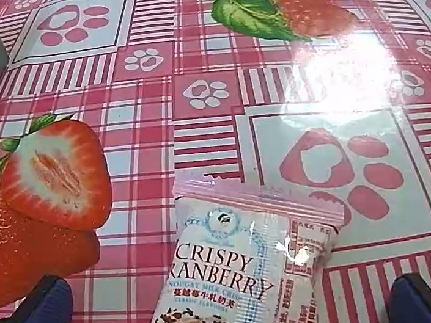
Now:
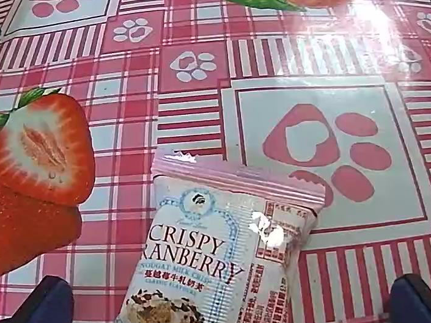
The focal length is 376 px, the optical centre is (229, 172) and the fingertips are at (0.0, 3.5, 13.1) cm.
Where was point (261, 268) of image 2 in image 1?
[291, 283]
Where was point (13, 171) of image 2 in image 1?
[25, 195]
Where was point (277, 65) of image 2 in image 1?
[288, 92]
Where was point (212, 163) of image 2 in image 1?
[231, 186]
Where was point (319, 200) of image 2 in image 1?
[339, 218]
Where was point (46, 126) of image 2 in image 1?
[59, 152]
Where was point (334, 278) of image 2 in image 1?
[358, 293]
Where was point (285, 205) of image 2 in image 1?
[308, 223]
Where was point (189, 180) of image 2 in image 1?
[211, 201]
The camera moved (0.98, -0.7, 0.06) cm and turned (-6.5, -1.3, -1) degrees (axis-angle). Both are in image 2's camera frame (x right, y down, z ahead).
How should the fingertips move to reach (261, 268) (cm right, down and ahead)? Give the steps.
In image 1: (291, 283)
Lens distortion: small
Without the rotation = (291, 283) rotated by (6.5, 1.3, 1) degrees = (297, 239)
Disparity in x = 297 - 261 = 36 px
Pixels from centre = 297 - 229 = 68 px
Depth = (focal length * move right - pixels from centre * move ahead) / disparity = (376 * 0.98 - 68 * 0.06) / 36 = (368.48 - 4.08) / 36 = 364.4 / 36 = 10.1 cm
Right of the camera = (x - centre x) * depth / focal length = (261 - 229) * 10.1 / 376 = 0.9 cm
Down from the camera = (y - centre y) * depth / focal length = (268 - 172) * 10.1 / 376 = 2.6 cm
Offset = (right, down, depth) - fingertips = (0.9, 2.6, 10.1) - (0.0, 3.5, 13.1) = (0.9, -0.9, -3.0) cm
Would the fingertips close on that exact spot? maybe
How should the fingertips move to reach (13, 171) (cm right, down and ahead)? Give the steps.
In image 1: (25, 195)
Lens distortion: too large to triangulate
Depth: about 13.6 cm
Right of the camera: about -8.9 cm
Down from the camera: about -0.1 cm
Offset = (right, down, depth) - fingertips = (-8.9, -0.1, 13.6) - (0.0, 3.5, 13.1) = (-8.9, -3.6, 0.5) cm
Would the fingertips close on that exact spot? no
